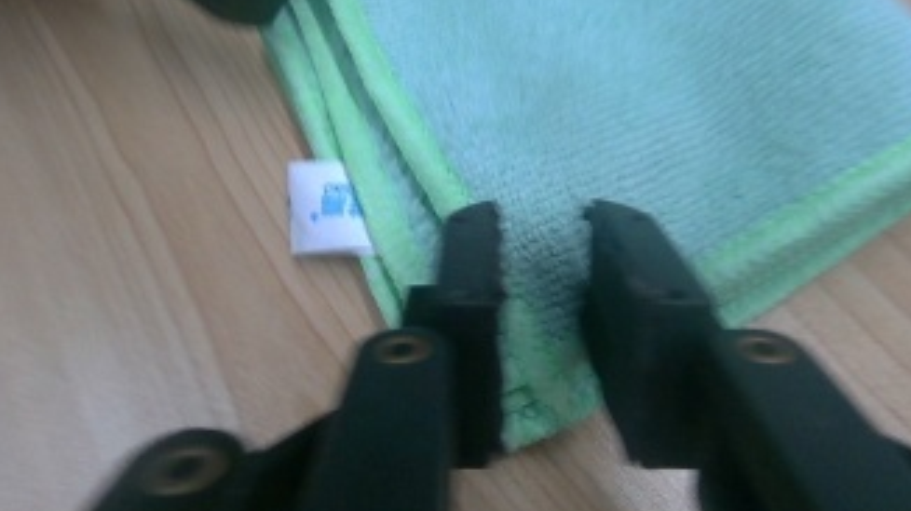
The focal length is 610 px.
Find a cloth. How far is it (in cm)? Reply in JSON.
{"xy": [554, 46], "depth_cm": 13.0}
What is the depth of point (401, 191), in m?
0.120
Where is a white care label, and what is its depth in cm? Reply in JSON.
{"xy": [328, 233], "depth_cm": 13.4}
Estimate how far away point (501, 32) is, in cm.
13.2
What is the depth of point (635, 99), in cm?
12.3
